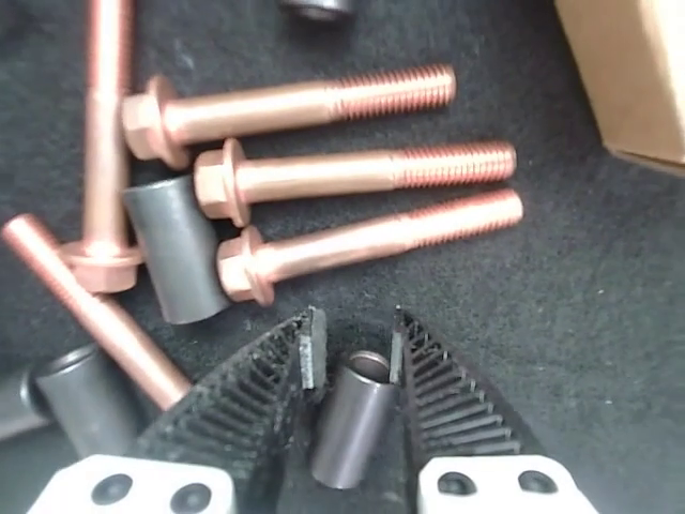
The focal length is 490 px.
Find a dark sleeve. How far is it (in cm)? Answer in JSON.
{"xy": [349, 424], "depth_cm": 13.4}
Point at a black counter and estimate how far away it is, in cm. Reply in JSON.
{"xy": [556, 322], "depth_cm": 13.9}
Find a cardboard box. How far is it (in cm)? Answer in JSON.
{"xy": [632, 76], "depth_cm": 10.1}
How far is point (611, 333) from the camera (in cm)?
13.9
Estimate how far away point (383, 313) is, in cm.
14.2
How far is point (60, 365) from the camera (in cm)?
14.1
